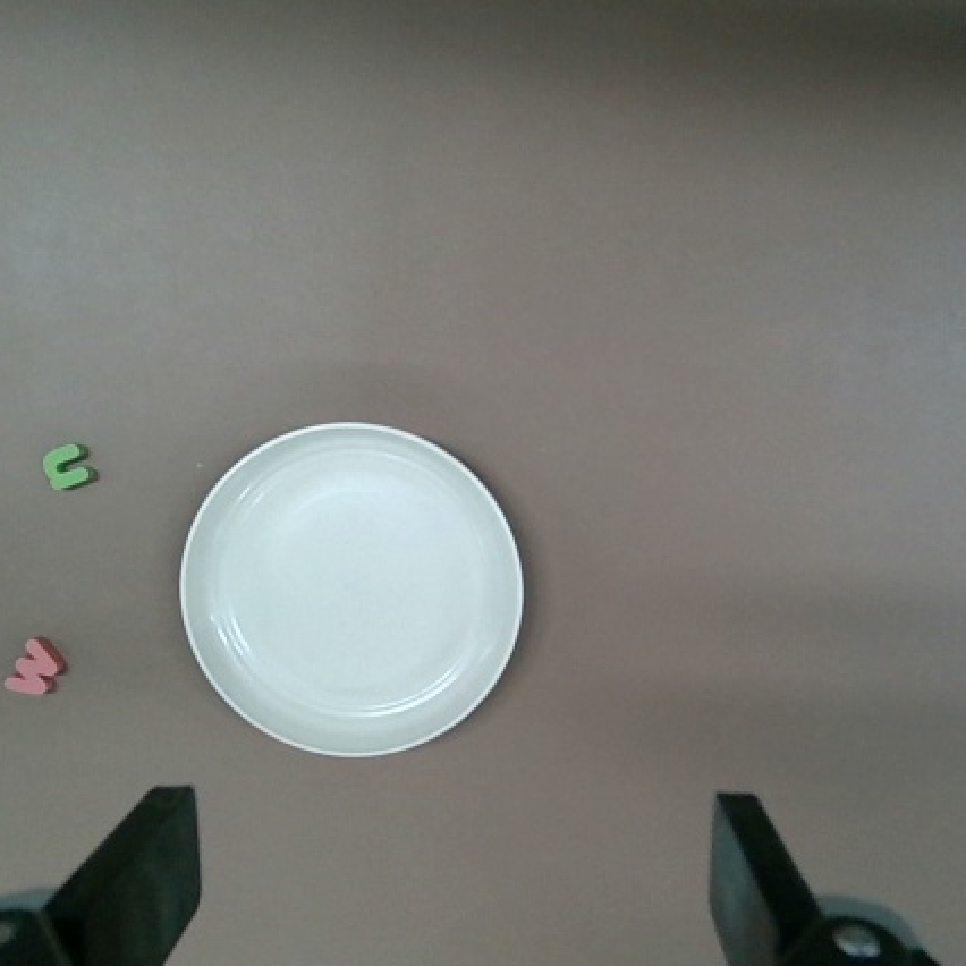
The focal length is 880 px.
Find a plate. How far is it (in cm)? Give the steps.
Position in the image: (350, 558)
Edges: (231, 469), (470, 708)
Size in the image = sqrt((470 - 231)^2 + (708 - 469)^2) = 338 px
True size: about 19.8 cm
Depth = focal length * true size / size in the image = 880 * 19.8 / 338 = 51.6 cm
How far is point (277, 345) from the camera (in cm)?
52.0
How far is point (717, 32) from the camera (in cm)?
50.4
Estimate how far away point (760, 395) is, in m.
0.53
